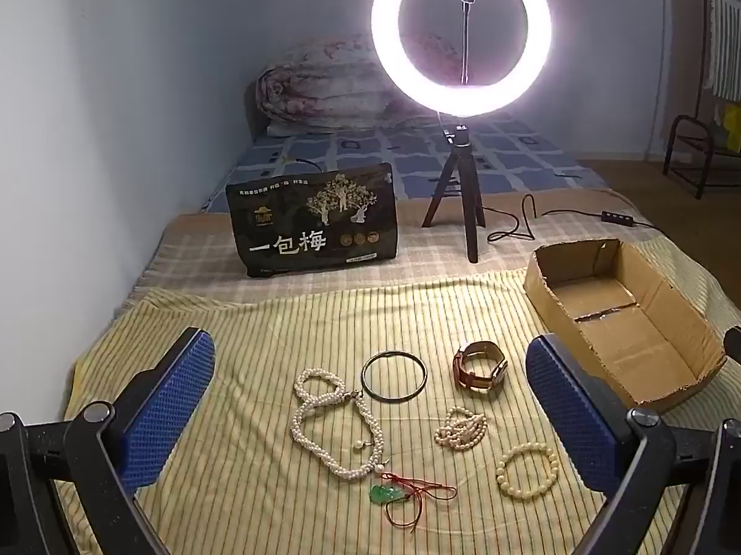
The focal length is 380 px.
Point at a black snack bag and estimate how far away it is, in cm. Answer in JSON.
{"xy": [322, 219], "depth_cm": 54.2}
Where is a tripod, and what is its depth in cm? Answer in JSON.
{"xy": [462, 159], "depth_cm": 55.3}
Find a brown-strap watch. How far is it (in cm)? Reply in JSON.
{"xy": [489, 349], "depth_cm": 39.4}
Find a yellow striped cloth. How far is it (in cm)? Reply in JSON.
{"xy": [240, 499], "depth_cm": 25.7}
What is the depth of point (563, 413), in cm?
8.0
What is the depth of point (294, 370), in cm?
39.6
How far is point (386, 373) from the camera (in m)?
0.39
